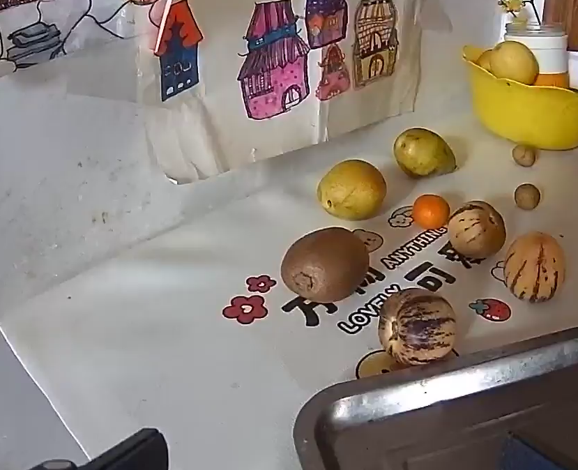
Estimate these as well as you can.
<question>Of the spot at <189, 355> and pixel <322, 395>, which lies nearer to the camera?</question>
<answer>pixel <322, 395></answer>
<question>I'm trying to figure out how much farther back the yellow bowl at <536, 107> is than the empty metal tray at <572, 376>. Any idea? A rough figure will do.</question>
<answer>27 centimetres</answer>
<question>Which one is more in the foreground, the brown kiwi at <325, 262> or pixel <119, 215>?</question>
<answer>the brown kiwi at <325, 262></answer>
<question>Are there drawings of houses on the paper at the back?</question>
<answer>Yes, there are.</answer>
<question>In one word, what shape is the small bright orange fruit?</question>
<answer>Round</answer>
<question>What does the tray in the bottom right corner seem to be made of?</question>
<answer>It seems to be made of metal.</answer>
